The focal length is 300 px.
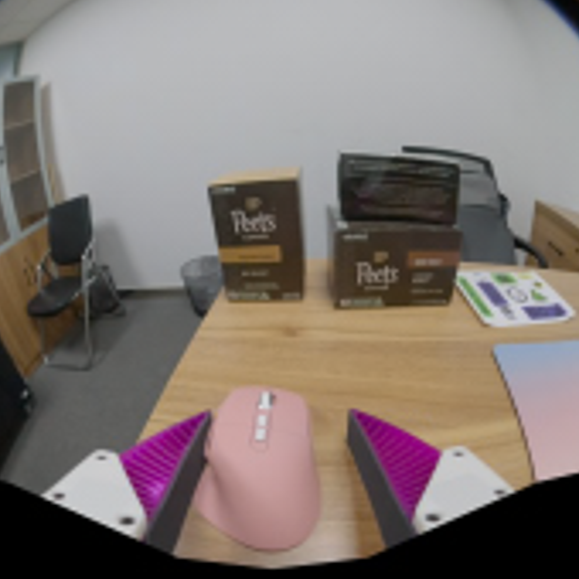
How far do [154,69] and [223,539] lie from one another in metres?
1.847

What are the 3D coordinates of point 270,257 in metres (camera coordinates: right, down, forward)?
(-0.021, -0.036, 0.331)

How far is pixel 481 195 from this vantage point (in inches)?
35.99

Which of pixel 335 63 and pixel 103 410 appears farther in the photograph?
pixel 335 63

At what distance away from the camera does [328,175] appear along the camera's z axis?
1.433m

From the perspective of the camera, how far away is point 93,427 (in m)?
0.955

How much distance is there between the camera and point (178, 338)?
1491 millimetres

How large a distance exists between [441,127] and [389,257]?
140.2 centimetres

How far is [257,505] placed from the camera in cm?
11.8

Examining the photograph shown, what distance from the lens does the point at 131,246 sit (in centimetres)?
171.4

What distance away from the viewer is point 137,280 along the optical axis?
1.837 metres

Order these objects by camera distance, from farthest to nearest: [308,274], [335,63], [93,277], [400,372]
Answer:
[93,277] → [335,63] → [308,274] → [400,372]

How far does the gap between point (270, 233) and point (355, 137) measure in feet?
4.164

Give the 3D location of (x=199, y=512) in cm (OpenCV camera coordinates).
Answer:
(-5.5, 14.2, 14.3)

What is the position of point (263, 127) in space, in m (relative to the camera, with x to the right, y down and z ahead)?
(-0.118, -0.812, 1.335)

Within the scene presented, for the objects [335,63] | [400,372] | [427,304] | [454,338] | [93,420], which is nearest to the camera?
[400,372]

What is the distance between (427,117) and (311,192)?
2.486 ft

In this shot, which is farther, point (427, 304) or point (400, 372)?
point (427, 304)

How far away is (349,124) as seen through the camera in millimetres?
1289

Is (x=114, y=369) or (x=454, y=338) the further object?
(x=114, y=369)

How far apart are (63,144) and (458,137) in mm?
2407

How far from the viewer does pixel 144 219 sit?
1620mm

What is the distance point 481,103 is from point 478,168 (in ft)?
1.835
